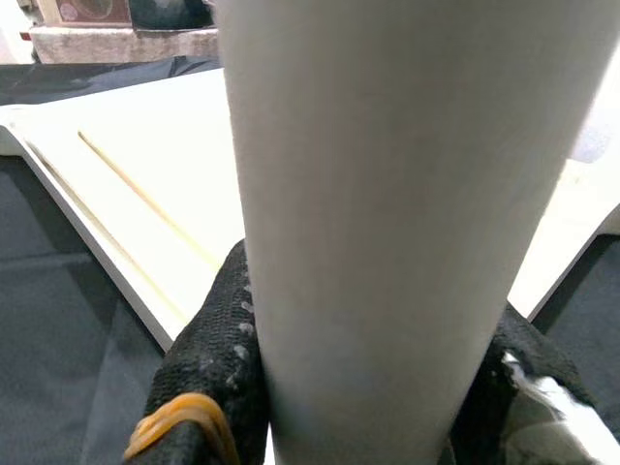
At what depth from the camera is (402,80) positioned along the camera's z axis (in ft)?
0.128

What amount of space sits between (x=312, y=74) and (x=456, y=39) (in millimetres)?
14

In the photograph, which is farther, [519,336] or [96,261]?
[96,261]

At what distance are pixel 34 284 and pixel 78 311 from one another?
1.71 inches

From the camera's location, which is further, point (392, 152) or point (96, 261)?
point (96, 261)

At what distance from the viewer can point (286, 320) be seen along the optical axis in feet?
0.175

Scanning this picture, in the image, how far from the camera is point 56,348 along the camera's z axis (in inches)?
8.38

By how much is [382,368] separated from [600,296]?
0.849 ft

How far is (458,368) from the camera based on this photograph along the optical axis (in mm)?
55

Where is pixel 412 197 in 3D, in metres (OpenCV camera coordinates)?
(0.012, -0.004, 0.046)

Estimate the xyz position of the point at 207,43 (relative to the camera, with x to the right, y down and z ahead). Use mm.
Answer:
(-185, -337, 709)

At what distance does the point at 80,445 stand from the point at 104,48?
73.5 cm

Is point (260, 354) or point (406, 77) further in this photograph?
point (260, 354)

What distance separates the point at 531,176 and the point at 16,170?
41.9 cm

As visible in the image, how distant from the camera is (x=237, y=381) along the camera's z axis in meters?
0.056

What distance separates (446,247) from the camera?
50 mm

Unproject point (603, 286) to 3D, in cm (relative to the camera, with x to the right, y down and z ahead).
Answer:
(18.7, 3.6, 25.1)

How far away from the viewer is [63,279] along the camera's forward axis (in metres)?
0.252

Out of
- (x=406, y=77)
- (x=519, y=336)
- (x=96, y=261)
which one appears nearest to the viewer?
(x=406, y=77)

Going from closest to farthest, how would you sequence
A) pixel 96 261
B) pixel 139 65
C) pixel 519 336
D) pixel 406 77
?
pixel 406 77 → pixel 519 336 → pixel 96 261 → pixel 139 65

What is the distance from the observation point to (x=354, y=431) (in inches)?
2.28

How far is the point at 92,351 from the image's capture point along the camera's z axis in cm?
21.1
